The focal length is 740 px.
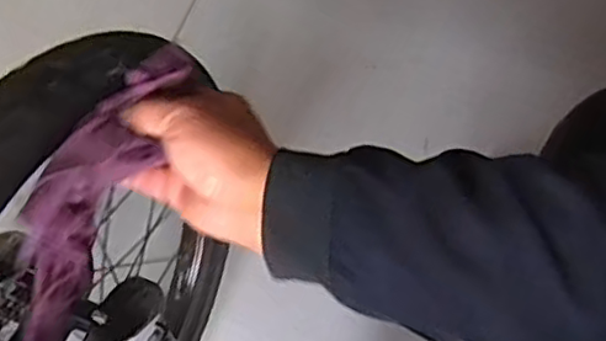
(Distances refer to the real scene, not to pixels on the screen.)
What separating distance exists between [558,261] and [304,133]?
0.640m

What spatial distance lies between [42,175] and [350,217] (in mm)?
200

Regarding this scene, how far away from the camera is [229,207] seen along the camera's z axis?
0.453 m

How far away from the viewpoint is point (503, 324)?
1.318 feet

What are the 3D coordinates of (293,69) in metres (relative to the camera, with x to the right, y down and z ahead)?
(-0.012, -0.134, 0.983)

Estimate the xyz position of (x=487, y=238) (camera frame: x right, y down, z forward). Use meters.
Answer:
(0.095, 0.035, 0.389)

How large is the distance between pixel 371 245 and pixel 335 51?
1.995 feet

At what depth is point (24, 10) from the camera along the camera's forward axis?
1036 mm

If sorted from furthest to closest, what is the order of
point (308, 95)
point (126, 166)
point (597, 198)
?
point (308, 95) → point (126, 166) → point (597, 198)

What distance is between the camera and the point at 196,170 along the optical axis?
0.454 metres

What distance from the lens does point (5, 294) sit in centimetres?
56.7

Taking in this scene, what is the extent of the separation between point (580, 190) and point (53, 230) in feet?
1.050

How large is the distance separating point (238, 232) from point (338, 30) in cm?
59.3

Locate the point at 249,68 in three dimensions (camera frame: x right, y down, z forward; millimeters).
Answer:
(-71, -135, 978)

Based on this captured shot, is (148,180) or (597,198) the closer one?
(597,198)

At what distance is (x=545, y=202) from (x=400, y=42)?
67.7cm

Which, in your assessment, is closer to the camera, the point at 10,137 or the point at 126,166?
the point at 10,137

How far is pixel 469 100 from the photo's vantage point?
995 mm

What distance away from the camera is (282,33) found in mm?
971

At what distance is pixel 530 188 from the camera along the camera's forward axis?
1.282ft

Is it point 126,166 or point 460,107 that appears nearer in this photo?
point 126,166

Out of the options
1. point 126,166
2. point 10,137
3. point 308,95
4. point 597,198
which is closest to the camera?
point 597,198

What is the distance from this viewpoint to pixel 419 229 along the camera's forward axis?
39.8cm
